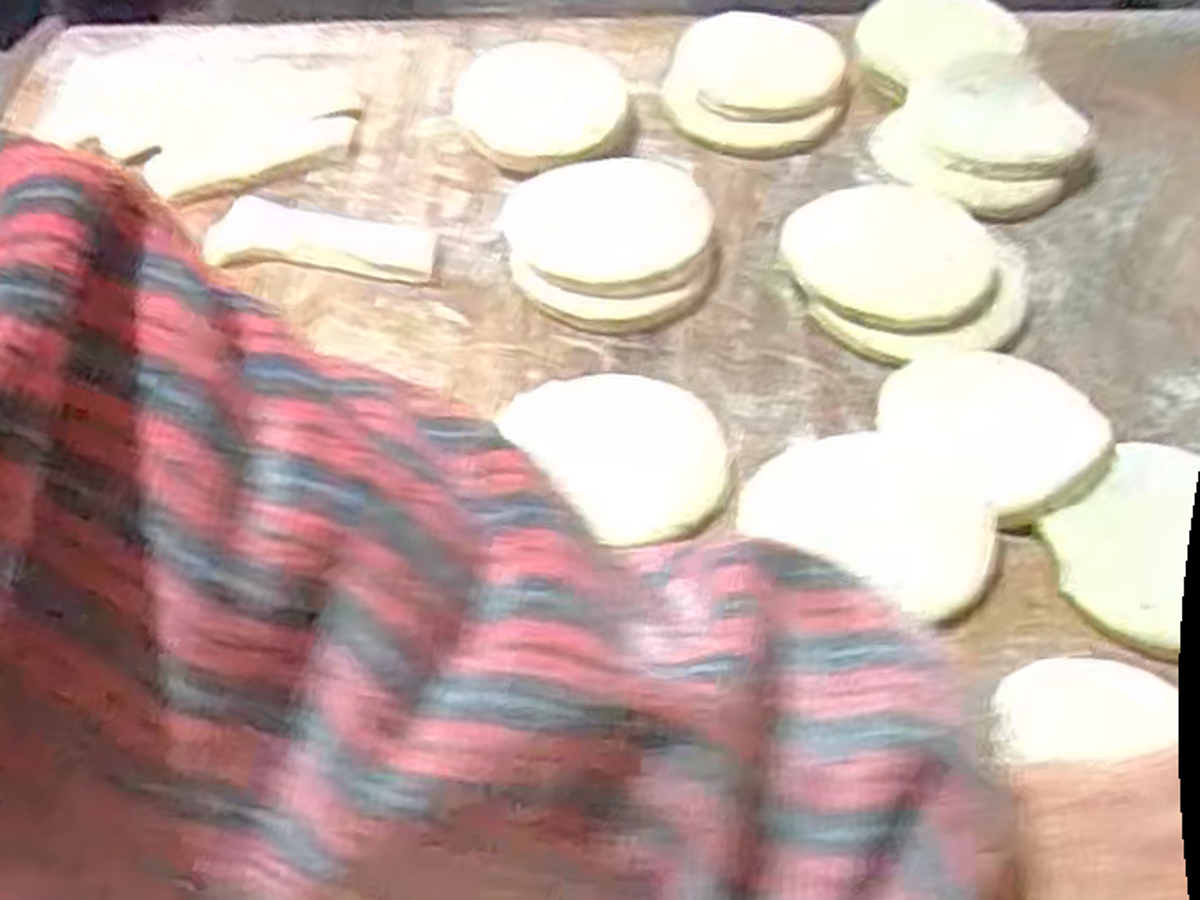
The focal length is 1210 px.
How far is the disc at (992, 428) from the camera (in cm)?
41.4
